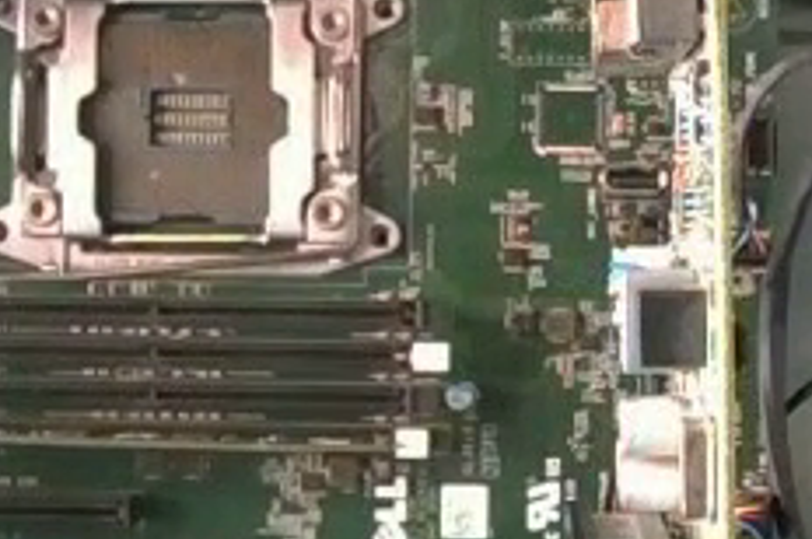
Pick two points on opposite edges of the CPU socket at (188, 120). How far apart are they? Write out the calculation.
Real size ≈ 8.4 cm
Endpoints: (15, 120), (362, 120)
Size in the image = 362 − 15 = 347 px
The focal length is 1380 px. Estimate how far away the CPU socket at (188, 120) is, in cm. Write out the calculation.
Depth = focal length × real size ÷ size in the image = 1380 × 8.4 ÷ 347 = 33.4 cm
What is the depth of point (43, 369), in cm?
33.2
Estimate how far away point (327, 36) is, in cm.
33.3
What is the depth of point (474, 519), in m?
0.335
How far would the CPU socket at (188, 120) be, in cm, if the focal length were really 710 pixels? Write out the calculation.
Depth = focal length × real size ÷ size in the image = 710 × 8.4 ÷ 347 = 17.2 cm
